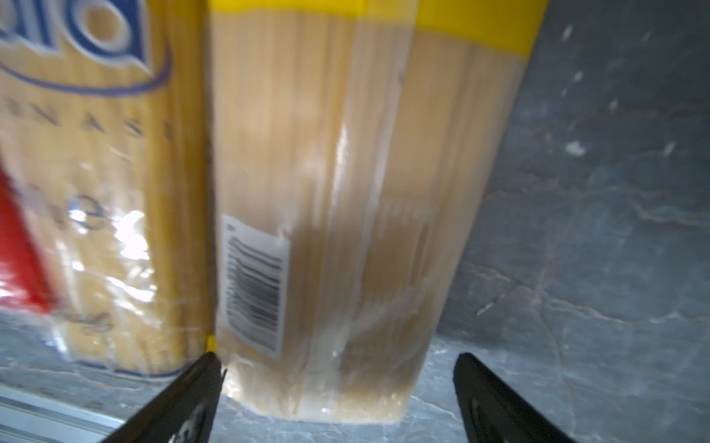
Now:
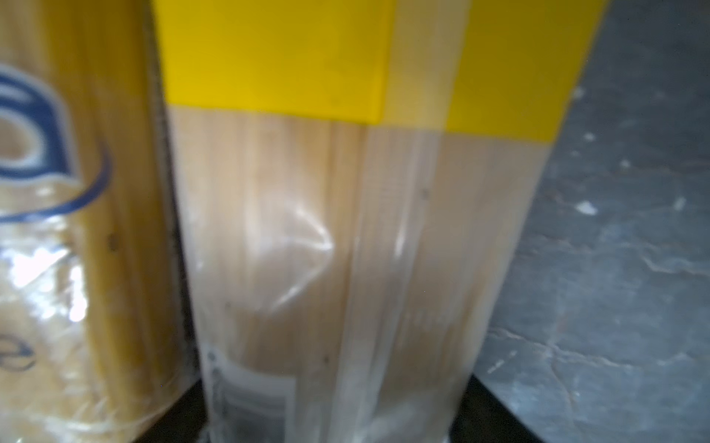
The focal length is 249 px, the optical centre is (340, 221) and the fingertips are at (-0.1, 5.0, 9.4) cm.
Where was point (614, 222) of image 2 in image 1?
[603, 165]
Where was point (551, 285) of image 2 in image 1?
[540, 226]
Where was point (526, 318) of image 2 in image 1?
[515, 260]
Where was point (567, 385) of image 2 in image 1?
[556, 335]
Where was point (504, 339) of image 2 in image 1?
[493, 280]
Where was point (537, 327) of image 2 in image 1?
[526, 270]
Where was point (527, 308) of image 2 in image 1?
[516, 249]
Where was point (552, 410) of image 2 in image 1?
[541, 362]
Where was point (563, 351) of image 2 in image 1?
[552, 298]
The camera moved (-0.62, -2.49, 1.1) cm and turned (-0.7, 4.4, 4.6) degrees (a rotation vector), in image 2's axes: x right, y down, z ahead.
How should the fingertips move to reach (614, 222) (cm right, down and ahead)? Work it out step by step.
In image 1: (603, 165)
Lens distortion: small
Corrected for the turn = (603, 165) rotated by (0.7, -4.4, -4.6) degrees = (561, 147)
Disparity in y = 147 - 222 = -75 px
Pixels from centre = 147 - 221 = -74 px
Depth = (focal length × move down - pixels from centre × move ahead) / disparity = (249 × (-2.49) - (-74) × 1.1) / (-75) = (-620.01 - (-81.4)) / (-75) = -538.61 / (-75) = 7.2 cm
Right of the camera = (x - centre x) × depth / focal length = (614 - 340) × 7.2 / 249 = 7.9 cm
Down from the camera = (y - centre y) × depth / focal length = (222 - 221) × 7.2 / 249 = 0.0 cm
Offset = (right, down, depth) - fingertips = (7.9, 0.0, 7.2) - (-0.1, 5.0, 9.4) = (8.0, -5.0, -2.2) cm
Between the fingers? no
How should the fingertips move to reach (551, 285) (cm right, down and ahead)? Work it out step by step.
In image 1: (540, 226)
Lens distortion: small
Corrected for the turn = (540, 226) rotated by (0.7, -4.4, -4.6) degrees = (510, 208)
Disparity in y = 208 - 285 = -77 px
Pixels from centre = 208 - 221 = -13 px
Depth = (focal length × move down - pixels from centre × move ahead) / disparity = (249 × (-2.49) - (-13) × 1.1) / (-77) = (-620.01 - (-14.3)) / (-77) = -605.71 / (-77) = 7.9 cm
Right of the camera = (x - centre x) × depth / focal length = (551 - 340) × 7.9 / 249 = 6.7 cm
Down from the camera = (y - centre y) × depth / focal length = (285 - 221) × 7.9 / 249 = 2.0 cm
Offset = (right, down, depth) - fingertips = (6.7, 2.0, 7.9) - (-0.1, 5.0, 9.4) = (6.8, -3.0, -1.5) cm
Between the fingers? no
